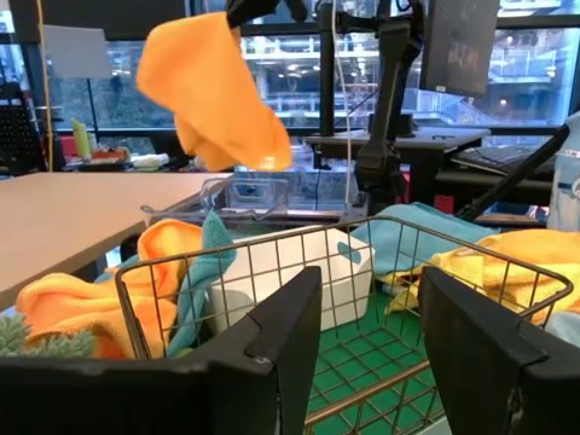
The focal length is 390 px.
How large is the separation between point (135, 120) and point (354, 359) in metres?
3.183

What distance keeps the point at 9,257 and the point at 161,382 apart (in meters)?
0.745

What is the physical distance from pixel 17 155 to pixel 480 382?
8.504 ft

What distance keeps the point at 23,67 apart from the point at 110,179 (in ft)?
7.843

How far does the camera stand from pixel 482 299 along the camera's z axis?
0.267 feet

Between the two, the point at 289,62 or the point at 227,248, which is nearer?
the point at 227,248

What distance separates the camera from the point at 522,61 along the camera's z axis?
8.922 ft

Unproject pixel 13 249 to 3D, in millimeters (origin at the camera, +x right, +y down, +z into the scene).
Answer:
(-458, 54, 692)

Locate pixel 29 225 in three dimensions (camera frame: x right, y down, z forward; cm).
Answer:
(-51.9, 1.6, 83.1)

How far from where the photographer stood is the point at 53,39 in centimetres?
266.3

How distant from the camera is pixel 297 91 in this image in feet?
10.092

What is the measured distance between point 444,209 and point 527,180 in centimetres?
26.9

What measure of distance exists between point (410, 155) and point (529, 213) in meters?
0.350

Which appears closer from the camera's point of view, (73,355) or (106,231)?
(73,355)

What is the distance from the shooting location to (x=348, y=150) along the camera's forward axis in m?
1.062

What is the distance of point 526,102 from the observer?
278.9cm

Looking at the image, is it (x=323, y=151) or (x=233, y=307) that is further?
(x=323, y=151)

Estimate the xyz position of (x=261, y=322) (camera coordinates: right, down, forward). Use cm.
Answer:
(-0.5, 2.0, 7.4)

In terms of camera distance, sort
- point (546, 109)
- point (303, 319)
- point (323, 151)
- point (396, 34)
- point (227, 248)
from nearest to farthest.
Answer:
1. point (303, 319)
2. point (227, 248)
3. point (396, 34)
4. point (323, 151)
5. point (546, 109)

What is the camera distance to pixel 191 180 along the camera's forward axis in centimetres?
123.8

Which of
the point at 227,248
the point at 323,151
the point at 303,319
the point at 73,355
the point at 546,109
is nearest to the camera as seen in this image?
the point at 303,319

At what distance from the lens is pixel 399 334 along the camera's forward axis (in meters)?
0.427

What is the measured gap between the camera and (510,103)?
2808mm
